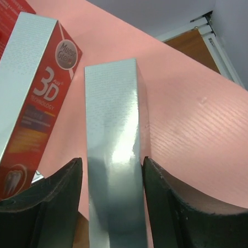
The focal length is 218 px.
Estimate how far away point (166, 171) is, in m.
0.113
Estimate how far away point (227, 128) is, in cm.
18.5
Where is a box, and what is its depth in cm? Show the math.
Location: (112, 143)
Edge pixels: (87, 164), (139, 161)
Size in the image = sqrt((139 - 87)**2 + (164 - 161)**2) = 52 px
Real size ~ 3.5 cm
Distance from the camera = focal length * real size / size in the image = 218 * 3.5 / 52 = 14.7 cm
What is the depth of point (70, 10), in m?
0.243
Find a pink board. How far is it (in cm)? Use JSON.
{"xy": [193, 110], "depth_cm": 19.5}
